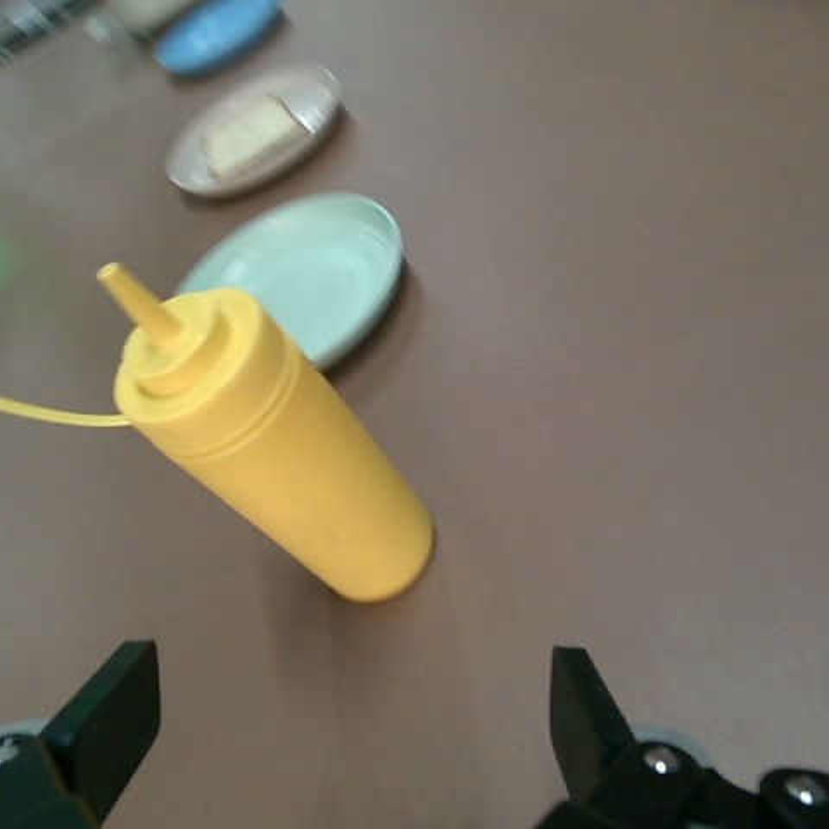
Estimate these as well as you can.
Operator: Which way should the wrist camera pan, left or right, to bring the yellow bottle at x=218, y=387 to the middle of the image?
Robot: Left
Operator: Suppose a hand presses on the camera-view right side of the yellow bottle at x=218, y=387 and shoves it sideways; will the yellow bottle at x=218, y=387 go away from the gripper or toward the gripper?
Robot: Away from the gripper
